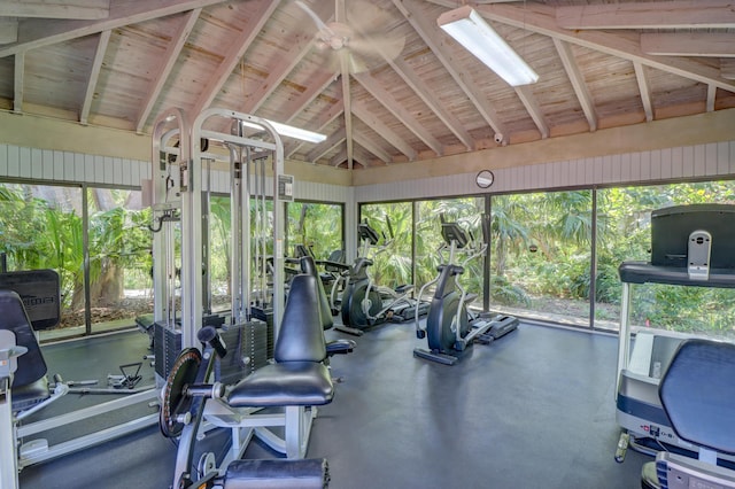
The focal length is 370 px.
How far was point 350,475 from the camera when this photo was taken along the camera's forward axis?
7.24 feet

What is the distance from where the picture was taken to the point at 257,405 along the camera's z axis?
1955 mm

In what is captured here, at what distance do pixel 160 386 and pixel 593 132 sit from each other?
5.98m

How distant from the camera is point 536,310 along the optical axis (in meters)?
5.96

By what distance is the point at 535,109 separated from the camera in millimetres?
5172

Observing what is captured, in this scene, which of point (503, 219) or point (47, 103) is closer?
point (47, 103)

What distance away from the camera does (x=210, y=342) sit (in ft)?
6.36

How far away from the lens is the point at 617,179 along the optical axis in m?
5.02

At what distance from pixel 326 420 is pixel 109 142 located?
4.83m

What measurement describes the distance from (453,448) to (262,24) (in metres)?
4.29

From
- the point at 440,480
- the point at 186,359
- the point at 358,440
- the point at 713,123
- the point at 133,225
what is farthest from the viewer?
the point at 133,225

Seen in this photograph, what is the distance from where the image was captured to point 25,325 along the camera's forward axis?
7.09 ft

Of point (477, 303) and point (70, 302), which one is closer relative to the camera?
point (70, 302)

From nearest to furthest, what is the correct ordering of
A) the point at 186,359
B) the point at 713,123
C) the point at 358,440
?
the point at 186,359 < the point at 358,440 < the point at 713,123

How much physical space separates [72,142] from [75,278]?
178cm

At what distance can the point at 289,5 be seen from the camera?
3.93 m

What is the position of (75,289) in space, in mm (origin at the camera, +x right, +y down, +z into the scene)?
(-3931, 610, 4980)

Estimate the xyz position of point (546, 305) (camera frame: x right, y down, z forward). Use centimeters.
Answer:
(284, 98, 588)

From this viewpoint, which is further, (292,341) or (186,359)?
(292,341)

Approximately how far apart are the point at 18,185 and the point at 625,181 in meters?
7.77

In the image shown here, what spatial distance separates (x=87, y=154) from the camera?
493 cm

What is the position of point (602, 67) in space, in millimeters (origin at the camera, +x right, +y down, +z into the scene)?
(2770, -2093, 4367)

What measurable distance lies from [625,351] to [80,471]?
3.71 m
